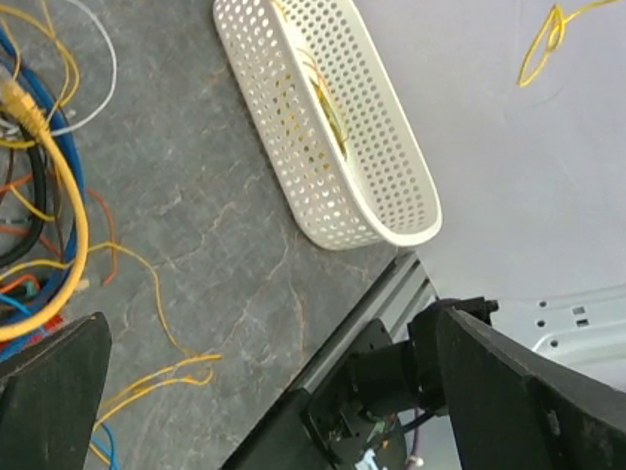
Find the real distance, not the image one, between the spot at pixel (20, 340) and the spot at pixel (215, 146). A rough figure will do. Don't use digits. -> Twenty-nine centimetres.
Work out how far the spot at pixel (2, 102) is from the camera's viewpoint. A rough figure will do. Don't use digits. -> Thirty-three centimetres.
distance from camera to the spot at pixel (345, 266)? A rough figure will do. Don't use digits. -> Sixty-six centimetres.
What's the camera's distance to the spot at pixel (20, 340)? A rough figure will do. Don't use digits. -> Twenty-nine centimetres.
